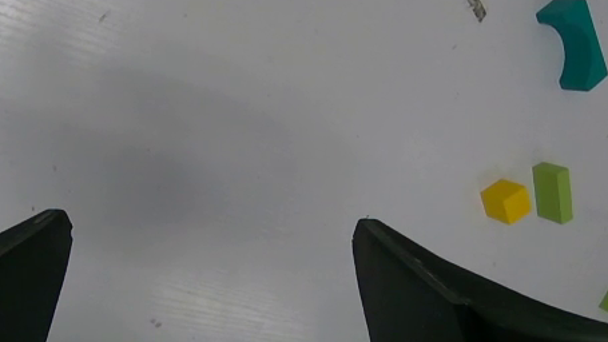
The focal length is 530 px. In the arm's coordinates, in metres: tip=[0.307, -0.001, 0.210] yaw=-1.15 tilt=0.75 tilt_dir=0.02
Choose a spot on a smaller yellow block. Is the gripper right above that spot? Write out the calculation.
Smaller yellow block: at (504, 198)
Going straight down, the gripper lands at: (115, 131)
Error right in the image ≈ 0.307 m
Error up in the image ≈ -0.065 m
Image right, in the arm's axes = (cos(yaw), sin(yaw)) = (cos(-1.15), sin(-1.15)) = (0.408, -0.913)
Image up, in the arm's axes = (-sin(yaw), cos(yaw)) = (0.913, 0.408)
Move = error right × image right + error up × image up = 0.307 × (0.408, -0.913) + (-0.065) × (0.913, 0.408) = (0.066, -0.307) m
New position = tip + move = (0.307, -0.001) + (0.066, -0.307) = (0.373, -0.308) m
Length of the move = √(0.066² + (-0.307)²) = 0.314 m
Lined up (within 0.02 m)? 0.314 ≥ 0.02, so no
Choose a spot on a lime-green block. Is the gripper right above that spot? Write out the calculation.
Lime-green block: at (552, 181)
Going straight down, the gripper lands at: (115, 131)
Error right in the image ≈ 0.362 m
Error up in the image ≈ -0.056 m
Image right, in the arm's axes = (cos(yaw), sin(yaw)) = (cos(-1.15), sin(-1.15)) = (0.408, -0.913)
Image up, in the arm's axes = (-sin(yaw), cos(yaw)) = (0.913, 0.408)
Move = error right × image right + error up × image up = 0.362 × (0.408, -0.913) + (-0.056) × (0.913, 0.408) = (0.097, -0.353) m
New position = tip + move = (0.307, -0.001) + (0.097, -0.353) = (0.404, -0.354) m
Length of the move = √(0.097² + (-0.353)²) = 0.366 m
Lined up (within 0.02 m)? 0.366 ≥ 0.02, so no
